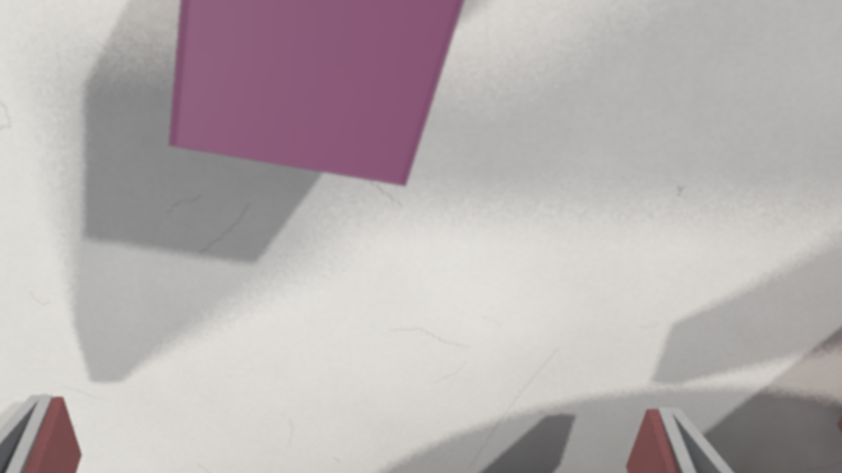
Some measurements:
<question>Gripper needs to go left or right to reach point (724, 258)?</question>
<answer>right</answer>
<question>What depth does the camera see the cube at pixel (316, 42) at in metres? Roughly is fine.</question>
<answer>0.08</answer>
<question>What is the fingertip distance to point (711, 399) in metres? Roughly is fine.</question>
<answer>0.07</answer>
